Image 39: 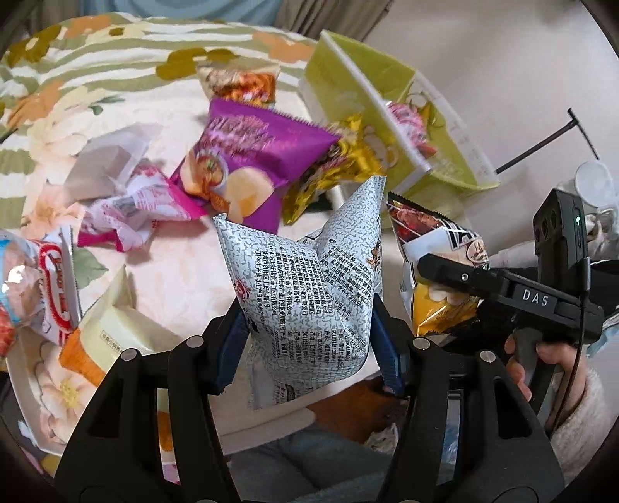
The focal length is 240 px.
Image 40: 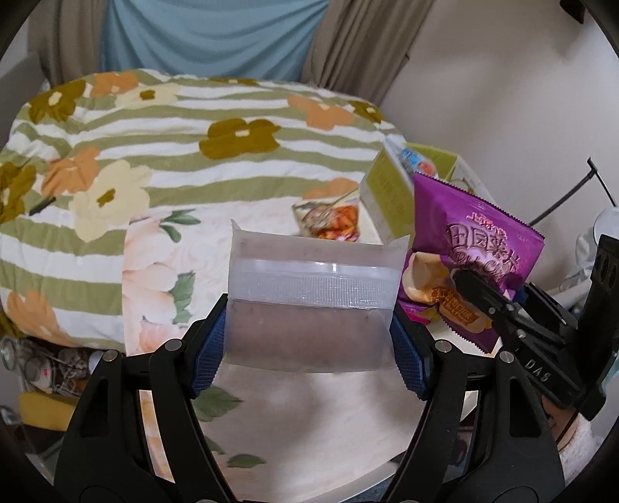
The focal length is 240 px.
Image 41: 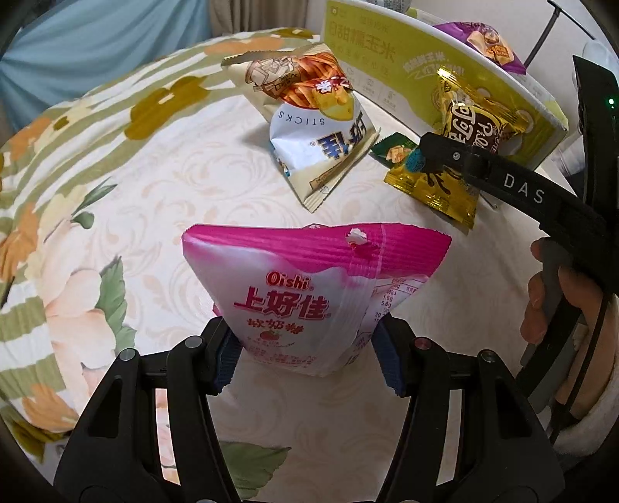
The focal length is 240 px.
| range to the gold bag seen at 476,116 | 11.7 cm |
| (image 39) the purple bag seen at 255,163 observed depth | 17.4 cm |
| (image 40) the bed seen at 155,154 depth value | 57.3 cm |
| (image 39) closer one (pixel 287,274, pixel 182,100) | pixel 287,274 |
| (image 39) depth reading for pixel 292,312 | 8.7 cm |
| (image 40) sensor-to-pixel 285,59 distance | 115.4 cm |
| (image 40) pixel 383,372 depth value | 27.7 cm |
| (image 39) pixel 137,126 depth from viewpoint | 16.2 cm |
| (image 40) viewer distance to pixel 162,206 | 50.7 cm |
